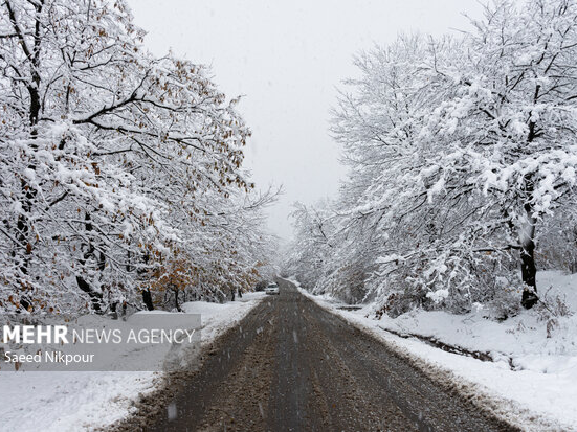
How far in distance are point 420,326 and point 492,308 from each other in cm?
298

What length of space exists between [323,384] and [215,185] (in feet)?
13.7

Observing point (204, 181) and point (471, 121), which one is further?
point (471, 121)

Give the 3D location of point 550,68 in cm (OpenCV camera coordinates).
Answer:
(623, -351, 859)

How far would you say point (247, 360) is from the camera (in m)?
8.14

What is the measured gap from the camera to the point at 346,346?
971 centimetres

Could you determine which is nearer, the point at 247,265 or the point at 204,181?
the point at 204,181

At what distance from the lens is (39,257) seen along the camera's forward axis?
5358 mm

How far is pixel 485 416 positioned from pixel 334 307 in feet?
68.3

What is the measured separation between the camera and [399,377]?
265 inches

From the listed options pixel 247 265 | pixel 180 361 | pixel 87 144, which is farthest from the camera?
pixel 247 265

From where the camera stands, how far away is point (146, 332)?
11.1 m

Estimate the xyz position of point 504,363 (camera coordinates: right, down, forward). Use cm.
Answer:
(435, 297, 729)

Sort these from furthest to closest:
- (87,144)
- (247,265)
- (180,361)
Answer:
(247,265), (180,361), (87,144)

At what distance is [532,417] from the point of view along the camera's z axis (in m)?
4.72

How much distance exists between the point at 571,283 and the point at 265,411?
8665 millimetres

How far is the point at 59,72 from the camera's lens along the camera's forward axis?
6626 mm

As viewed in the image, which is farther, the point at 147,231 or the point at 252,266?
the point at 252,266

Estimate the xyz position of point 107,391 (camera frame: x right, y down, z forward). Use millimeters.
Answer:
(-2895, 2813, 5871)

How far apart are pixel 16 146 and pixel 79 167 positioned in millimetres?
759

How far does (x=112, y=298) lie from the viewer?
7.40 meters

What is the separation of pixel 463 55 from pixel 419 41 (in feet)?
25.3

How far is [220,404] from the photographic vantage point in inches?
210
